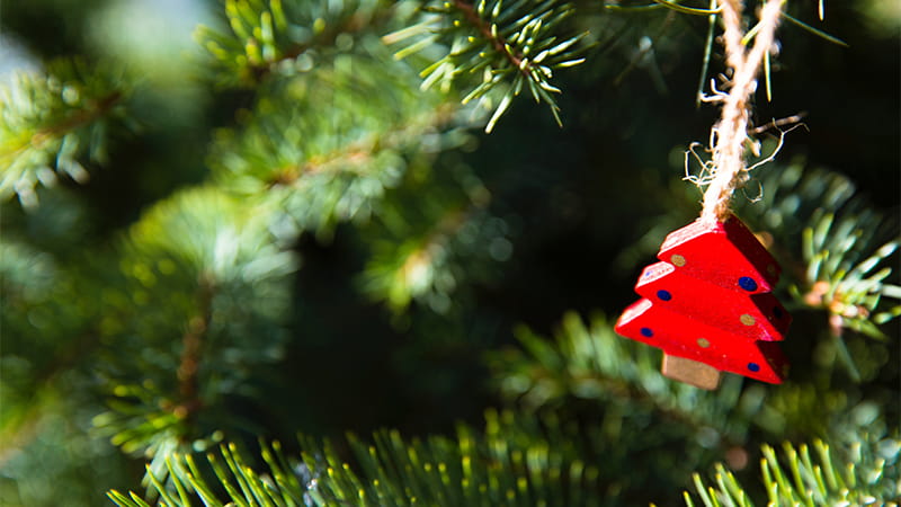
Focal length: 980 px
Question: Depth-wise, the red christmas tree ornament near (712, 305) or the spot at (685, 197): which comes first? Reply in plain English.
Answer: Looks like the red christmas tree ornament near (712, 305).

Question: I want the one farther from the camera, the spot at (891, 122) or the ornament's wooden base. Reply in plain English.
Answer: The spot at (891, 122) is the more distant one.

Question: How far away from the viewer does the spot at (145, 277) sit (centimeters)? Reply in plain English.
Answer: About 32.9 cm.

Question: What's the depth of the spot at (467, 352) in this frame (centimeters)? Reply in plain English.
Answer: I'd estimate 37.9 cm.

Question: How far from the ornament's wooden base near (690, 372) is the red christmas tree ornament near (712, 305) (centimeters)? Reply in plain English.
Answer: Just about 2.8 cm.

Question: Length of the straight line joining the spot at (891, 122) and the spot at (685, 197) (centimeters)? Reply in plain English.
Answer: Approximately 8.3 cm.

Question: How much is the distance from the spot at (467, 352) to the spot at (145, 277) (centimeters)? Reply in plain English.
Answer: Straight line: 12.3 cm.

